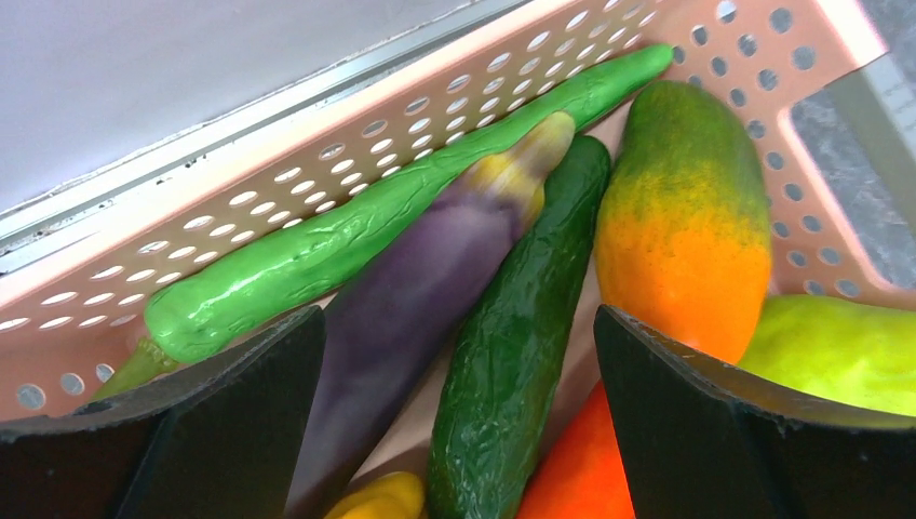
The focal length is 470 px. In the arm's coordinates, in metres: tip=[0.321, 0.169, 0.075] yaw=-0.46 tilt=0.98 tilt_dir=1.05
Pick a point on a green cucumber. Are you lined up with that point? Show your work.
Green cucumber: pixel (513, 335)
Where the gripper would land if lowered vertically: (455, 318)
Gap right in the picture: about 0.021 m
Gap up in the picture: about -0.006 m
Picture right, in the arm's axes = (cos(yaw), sin(yaw)) = (cos(-0.46), sin(-0.46)) = (0.896, -0.444)
Picture up, in the arm's axes = (-sin(yaw), cos(yaw)) = (0.444, 0.896)
Move = gap right * picture right + gap up * picture up = 0.021 * (0.896, -0.444) + (-0.006) * (0.444, 0.896) = (0.016, -0.015) m
Target = tip + move = (0.321, 0.169) + (0.016, -0.015) = (0.337, 0.154) m
Length of the move = sqrt(0.016^2 + (-0.015)^2) = 0.022 m
Lined up (within 0.02 m)? 0.022 >= 0.02, so no
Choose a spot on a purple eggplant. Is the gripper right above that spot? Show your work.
Purple eggplant: pixel (395, 313)
Where the gripper would land if lowered vertically: (455, 318)
Gap right in the picture: about -0.021 m
Gap up in the picture: about 0.002 m
Picture right, in the arm's axes = (cos(yaw), sin(yaw)) = (cos(-0.46), sin(-0.46)) = (0.896, -0.444)
Picture up, in the arm's axes = (-sin(yaw), cos(yaw)) = (0.444, 0.896)
Move = gap right * picture right + gap up * picture up = -0.021 * (0.896, -0.444) + 0.002 * (0.444, 0.896) = (-0.018, 0.011) m
Target = tip + move = (0.321, 0.169) + (-0.018, 0.011) = (0.303, 0.180) m
Length of the move = sqrt((-0.018)^2 + 0.011^2) = 0.021 m
Lined up (within 0.02 m)? 0.021 >= 0.02, so no
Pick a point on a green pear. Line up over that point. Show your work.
Green pear: pixel (831, 348)
Where the gripper would land if lowered vertically: (455, 318)
Gap right in the picture: about 0.122 m
Gap up in the picture: about -0.011 m
Picture right, in the arm's axes = (cos(yaw), sin(yaw)) = (cos(-0.46), sin(-0.46)) = (0.896, -0.444)
Picture up, in the arm's axes = (-sin(yaw), cos(yaw)) = (0.444, 0.896)
Move = gap right * picture right + gap up * picture up = 0.122 * (0.896, -0.444) + (-0.011) * (0.444, 0.896) = (0.104, -0.064) m
Target = tip + move = (0.321, 0.169) + (0.104, -0.064) = (0.425, 0.105) m
Length of the move = sqrt(0.104^2 + (-0.064)^2) = 0.122 m
Lined up before moving (within 0.02 m)? 0.122 >= 0.02, so no
